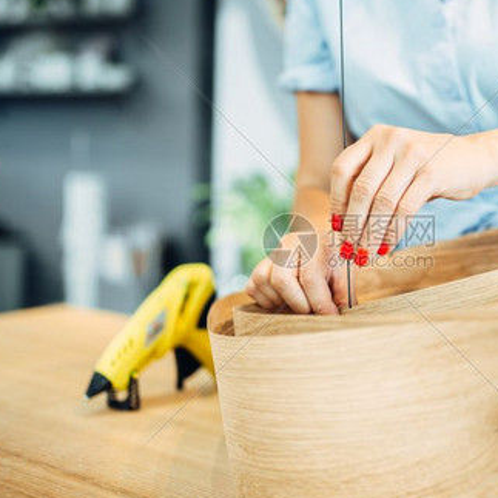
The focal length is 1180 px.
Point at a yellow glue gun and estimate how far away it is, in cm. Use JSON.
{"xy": [159, 336], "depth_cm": 104.9}
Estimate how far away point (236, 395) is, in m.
0.74
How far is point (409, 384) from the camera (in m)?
0.68
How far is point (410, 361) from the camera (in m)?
0.68
